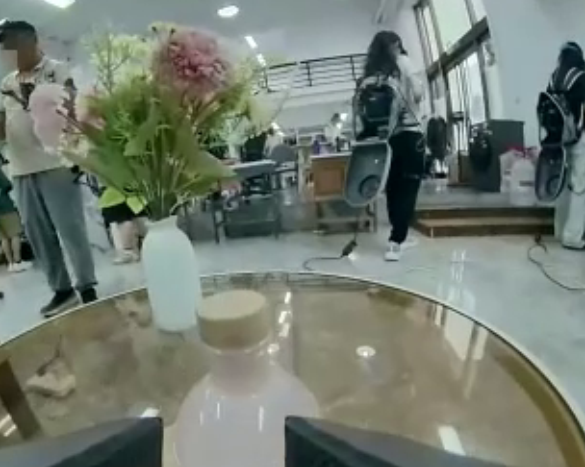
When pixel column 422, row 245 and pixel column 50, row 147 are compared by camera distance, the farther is pixel column 422, row 245.
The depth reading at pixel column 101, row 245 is 3.09 metres.
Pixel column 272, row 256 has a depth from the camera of 2.26 metres.
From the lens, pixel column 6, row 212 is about 2.33 metres away.
